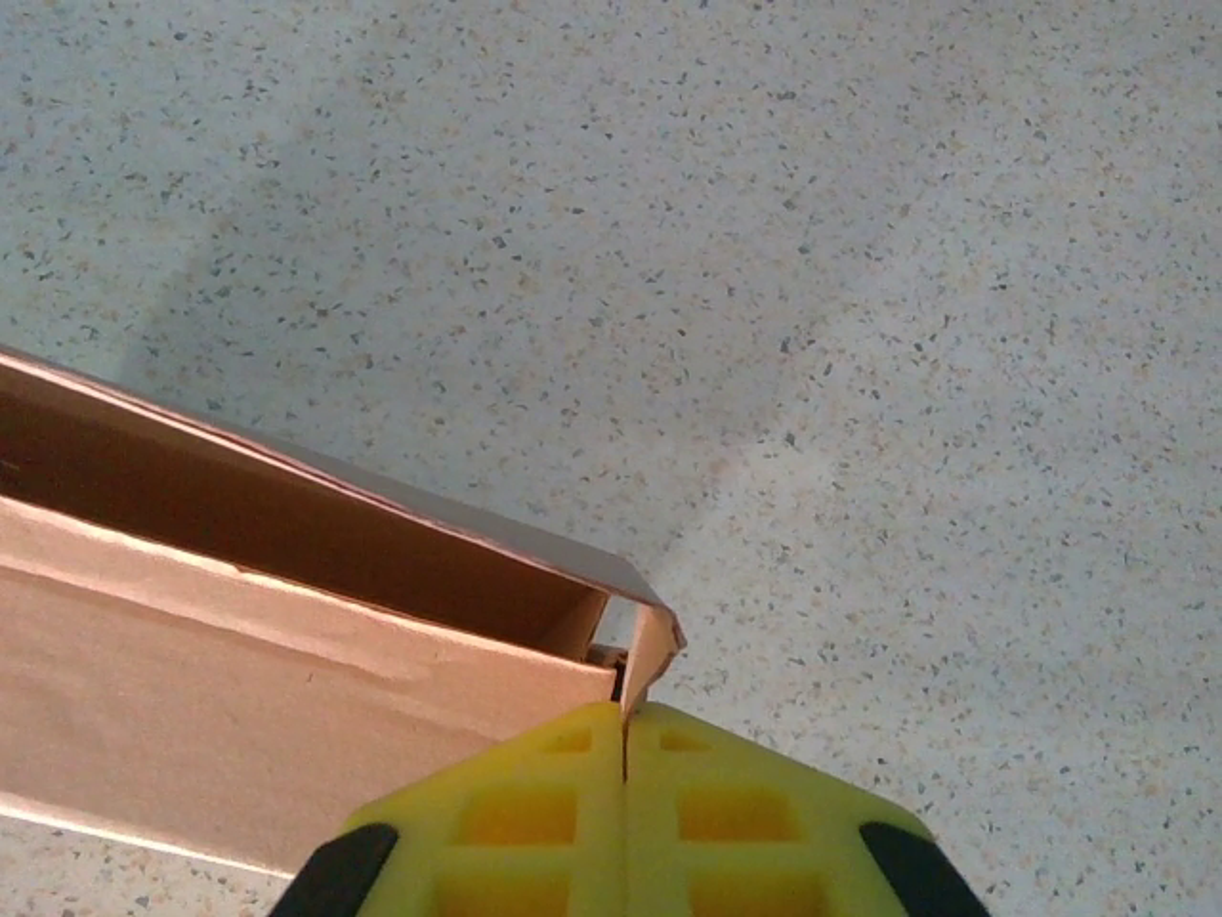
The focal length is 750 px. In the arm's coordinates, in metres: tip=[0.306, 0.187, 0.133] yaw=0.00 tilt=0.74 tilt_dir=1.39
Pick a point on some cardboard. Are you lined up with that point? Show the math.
Cardboard: pixel (256, 631)
Spot straight below the gripper: (555, 704)
Error right in the image: about -0.049 m
Error up in the image: about 0.015 m
Image right, in the arm's axes = (cos(yaw), sin(yaw)) = (cos(0.00), sin(0.00)) = (1.000, 0.000)
Image up, in the arm's axes = (-sin(yaw), cos(yaw)) = (0.000, 1.000)
Move = error right * image right + error up * image up = -0.049 * (1.000, 0.000) + 0.015 * (0.000, 1.000) = (-0.049, 0.015) m
Target = tip + move = (0.306, 0.187) + (-0.049, 0.015) = (0.257, 0.202) m
Distance to move = sqrt((-0.049)^2 + 0.015^2) = 0.051 m
Lined up (within 0.02 m)? 0.051 >= 0.02, so no
